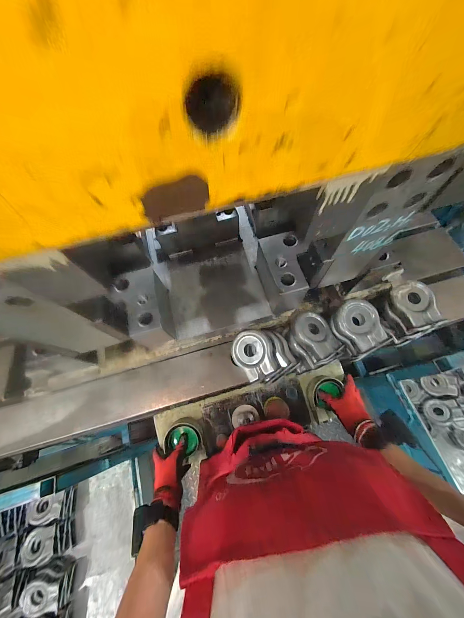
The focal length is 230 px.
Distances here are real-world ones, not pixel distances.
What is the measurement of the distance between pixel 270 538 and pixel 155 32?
311 millimetres

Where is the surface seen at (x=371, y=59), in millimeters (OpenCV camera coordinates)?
(56, -101, 92)

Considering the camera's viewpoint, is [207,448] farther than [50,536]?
No

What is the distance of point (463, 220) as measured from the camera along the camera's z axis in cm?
128.8

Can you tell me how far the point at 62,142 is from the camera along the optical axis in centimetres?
8.9

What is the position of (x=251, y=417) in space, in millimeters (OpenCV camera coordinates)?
(47, 264, 552)

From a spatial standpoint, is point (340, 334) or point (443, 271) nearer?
point (340, 334)

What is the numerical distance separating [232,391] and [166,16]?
590 mm

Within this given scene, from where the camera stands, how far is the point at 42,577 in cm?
69.0

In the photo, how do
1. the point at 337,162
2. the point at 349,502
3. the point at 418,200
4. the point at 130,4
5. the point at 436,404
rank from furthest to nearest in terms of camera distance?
1. the point at 436,404
2. the point at 418,200
3. the point at 349,502
4. the point at 337,162
5. the point at 130,4

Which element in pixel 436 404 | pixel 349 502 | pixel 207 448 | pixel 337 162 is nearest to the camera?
pixel 337 162

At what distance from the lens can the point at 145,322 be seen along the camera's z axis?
40.5cm

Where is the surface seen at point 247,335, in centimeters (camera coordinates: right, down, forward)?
(3.7, 6.5, 54.9)

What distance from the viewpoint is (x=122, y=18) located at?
0.219ft

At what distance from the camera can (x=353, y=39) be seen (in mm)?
85

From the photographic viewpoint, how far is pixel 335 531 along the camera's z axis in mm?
186

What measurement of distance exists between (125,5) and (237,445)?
0.51 metres

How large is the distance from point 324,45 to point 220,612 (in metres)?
0.33

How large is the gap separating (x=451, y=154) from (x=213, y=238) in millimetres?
436

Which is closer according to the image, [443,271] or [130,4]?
[130,4]

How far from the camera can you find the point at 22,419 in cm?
55.3

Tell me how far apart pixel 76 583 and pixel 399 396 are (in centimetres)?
121.8

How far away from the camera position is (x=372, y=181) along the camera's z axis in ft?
0.71
